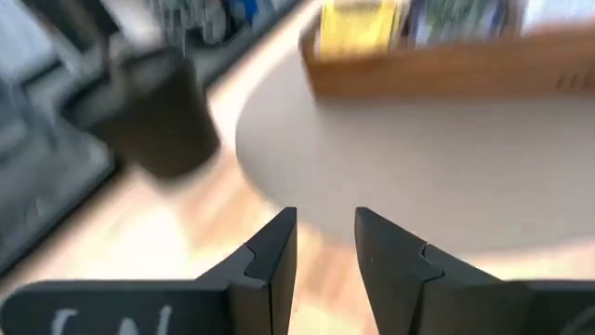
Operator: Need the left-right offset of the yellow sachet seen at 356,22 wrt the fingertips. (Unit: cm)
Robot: right 3.9 centimetres
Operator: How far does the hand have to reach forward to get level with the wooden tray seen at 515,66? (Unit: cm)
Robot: about 12.5 centimetres
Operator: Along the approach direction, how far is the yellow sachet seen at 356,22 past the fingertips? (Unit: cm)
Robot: about 19.7 centimetres
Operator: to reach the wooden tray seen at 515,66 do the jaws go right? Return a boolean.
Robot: true
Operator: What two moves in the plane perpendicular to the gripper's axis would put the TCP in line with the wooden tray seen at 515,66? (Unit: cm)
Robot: right 14.1 centimetres, then up 5.2 centimetres
